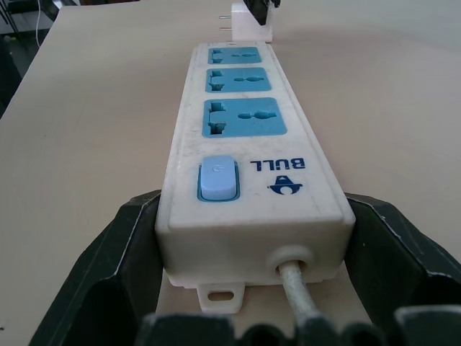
How far from the camera would you say the blue switch is in mm?
Answer: Seen from the camera, the blue switch lies at a depth of 83 mm.
What does the blue switch measure across in mm?
Answer: The real width of the blue switch is roughly 11 mm.
Work out how far the power strip is from the camera's viewpoint. In mm, please.
Answer: The power strip lies at roughly 81 mm from the camera.
